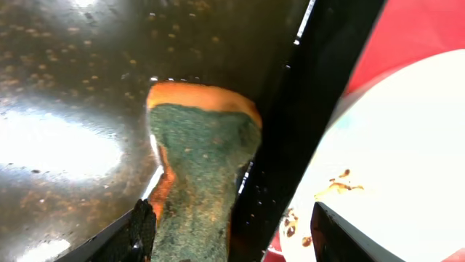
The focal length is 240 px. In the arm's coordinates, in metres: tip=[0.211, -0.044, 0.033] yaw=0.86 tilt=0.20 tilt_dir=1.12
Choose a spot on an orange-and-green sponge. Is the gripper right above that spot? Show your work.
Orange-and-green sponge: pixel (203, 160)
Where the gripper would land: (224, 191)
Error right in the picture ~ -0.009 m
Error up in the picture ~ 0.018 m
Picture right, in the arm's axes = (cos(yaw), sin(yaw)) = (cos(0.86), sin(0.86)) = (0.652, 0.758)
Picture up, in the arm's axes = (-sin(yaw), cos(yaw)) = (-0.758, 0.652)
Move = error right * picture right + error up * picture up = -0.009 * (0.652, 0.758) + 0.018 * (-0.758, 0.652) = (-0.020, 0.005) m
Target = tip + move = (0.211, -0.044) + (-0.020, 0.005) = (0.191, -0.039) m
Distance to move = sqrt((-0.020)**2 + 0.005**2) = 0.021 m
Lined up (within 0.02 m)? 0.021 >= 0.02, so no
